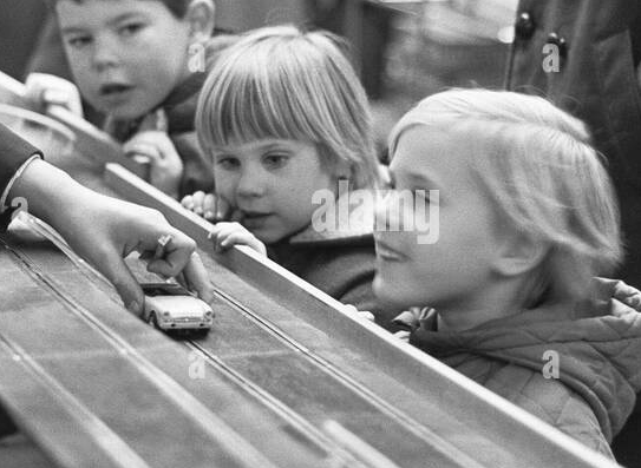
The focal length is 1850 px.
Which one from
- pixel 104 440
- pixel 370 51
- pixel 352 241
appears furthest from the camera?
pixel 370 51

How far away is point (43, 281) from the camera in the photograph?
2.01 meters

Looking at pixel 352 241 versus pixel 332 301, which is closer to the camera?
pixel 332 301

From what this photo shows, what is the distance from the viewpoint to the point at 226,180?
8.96ft

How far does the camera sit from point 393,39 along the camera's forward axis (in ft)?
25.1

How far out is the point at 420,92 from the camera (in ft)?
21.6

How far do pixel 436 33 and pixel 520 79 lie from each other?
385 centimetres

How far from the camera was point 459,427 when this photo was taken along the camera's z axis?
1.65m

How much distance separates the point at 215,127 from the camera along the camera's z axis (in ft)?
8.81

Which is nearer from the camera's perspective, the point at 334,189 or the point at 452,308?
the point at 452,308

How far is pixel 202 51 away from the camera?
10.7ft

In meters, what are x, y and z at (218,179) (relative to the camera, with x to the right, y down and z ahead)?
(-0.15, -0.08, 2.74)

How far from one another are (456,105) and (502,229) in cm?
16

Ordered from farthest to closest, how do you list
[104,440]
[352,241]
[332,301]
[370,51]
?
[370,51]
[352,241]
[332,301]
[104,440]

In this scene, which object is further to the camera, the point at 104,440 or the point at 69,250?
the point at 69,250

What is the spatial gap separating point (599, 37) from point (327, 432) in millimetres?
1043

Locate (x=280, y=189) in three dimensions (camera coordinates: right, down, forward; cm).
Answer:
(-6, -6, 267)

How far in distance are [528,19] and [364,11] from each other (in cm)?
494

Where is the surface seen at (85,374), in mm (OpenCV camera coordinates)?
(-208, 125, 1645)

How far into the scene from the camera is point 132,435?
1.49 metres

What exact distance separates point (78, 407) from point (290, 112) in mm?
1154

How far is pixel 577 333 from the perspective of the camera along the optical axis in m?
2.07

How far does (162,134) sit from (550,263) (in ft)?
3.84
